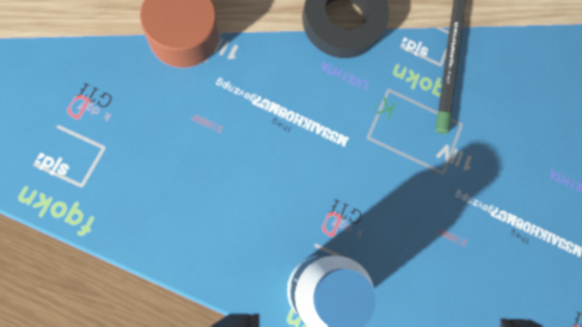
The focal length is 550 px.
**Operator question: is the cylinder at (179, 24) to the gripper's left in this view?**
Yes.

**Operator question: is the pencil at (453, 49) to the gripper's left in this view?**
No.

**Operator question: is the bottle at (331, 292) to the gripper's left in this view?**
Yes.

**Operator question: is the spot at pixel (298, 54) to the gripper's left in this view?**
Yes.

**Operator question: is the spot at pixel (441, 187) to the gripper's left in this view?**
No.

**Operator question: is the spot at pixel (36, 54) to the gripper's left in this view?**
Yes.

